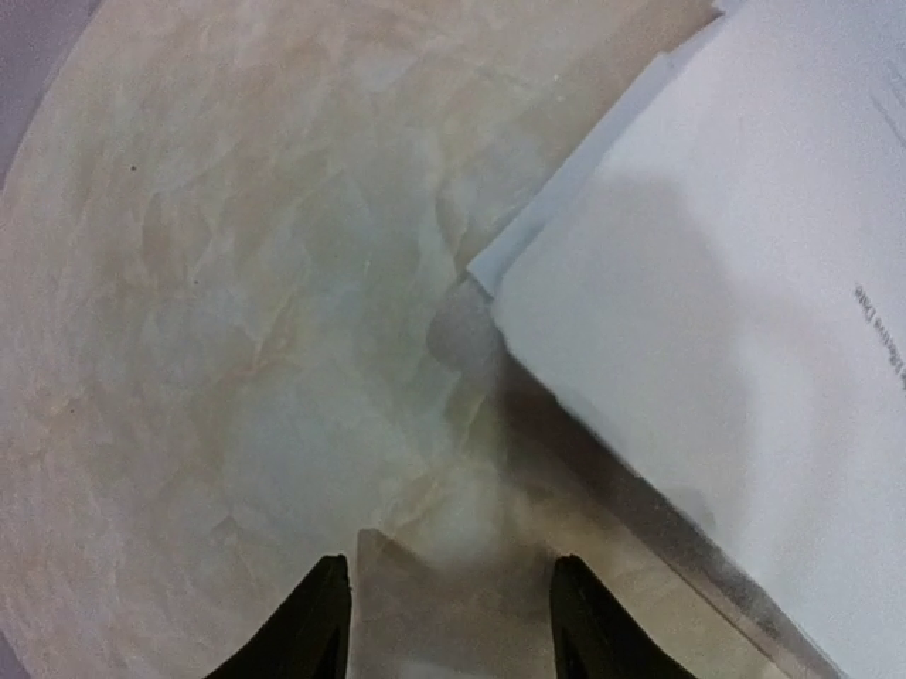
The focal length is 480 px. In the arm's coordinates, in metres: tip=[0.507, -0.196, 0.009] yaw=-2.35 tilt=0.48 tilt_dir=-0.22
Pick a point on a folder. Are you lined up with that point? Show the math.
Folder: pixel (666, 326)
Going straight down, the gripper lands at: (460, 564)
Gap right in the picture ~ 0.041 m
Gap up in the picture ~ 0.054 m
Picture right, in the arm's axes = (cos(yaw), sin(yaw)) = (cos(-2.35), sin(-2.35)) = (-0.703, -0.711)
Picture up, in the arm's axes = (-sin(yaw), cos(yaw)) = (0.711, -0.703)
Move = gap right * picture right + gap up * picture up = 0.041 * (-0.703, -0.711) + 0.054 * (0.711, -0.703) = (0.010, -0.067) m
Target = tip + move = (0.507, -0.196) + (0.010, -0.067) = (0.517, -0.263) m
Distance to move = sqrt(0.010**2 + (-0.067)**2) = 0.068 m
Lined up (within 0.02 m)? 0.068 >= 0.02, so no
